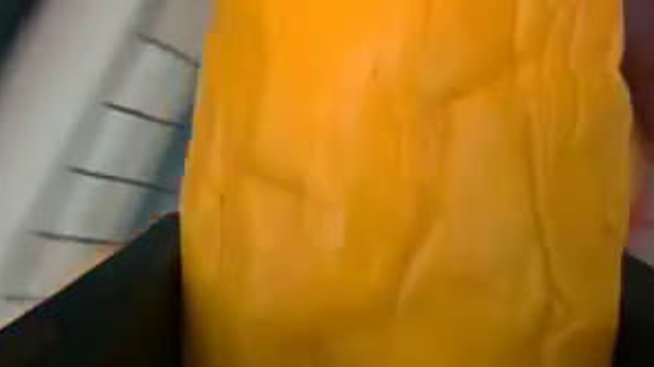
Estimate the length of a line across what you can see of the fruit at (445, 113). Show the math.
True size ≈ 4.7 cm
Edges: (194, 113), (632, 113)
Size in the image = 632 - 194 = 438 px
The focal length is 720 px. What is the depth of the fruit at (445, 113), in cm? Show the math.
Depth = focal length · true size / size in the image = 720 · 4.7 / 438 = 7.7 cm
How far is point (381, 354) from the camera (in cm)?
6.8
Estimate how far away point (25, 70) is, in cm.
43.4
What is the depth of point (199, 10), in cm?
40.4
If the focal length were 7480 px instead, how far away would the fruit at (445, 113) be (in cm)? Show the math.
Depth = focal length · true size / size in the image = 7480 · 4.7 / 438 = 80.3 cm
